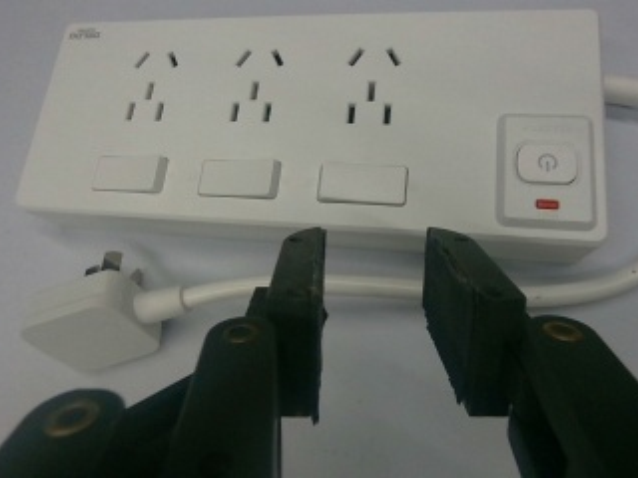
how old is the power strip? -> Can't tell from the photo.
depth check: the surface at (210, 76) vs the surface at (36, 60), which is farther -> the surface at (36, 60)
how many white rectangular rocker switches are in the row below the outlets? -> There are three.
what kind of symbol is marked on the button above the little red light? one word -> Power
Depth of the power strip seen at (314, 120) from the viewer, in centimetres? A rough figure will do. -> 15 centimetres
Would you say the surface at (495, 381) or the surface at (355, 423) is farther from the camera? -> the surface at (355, 423)
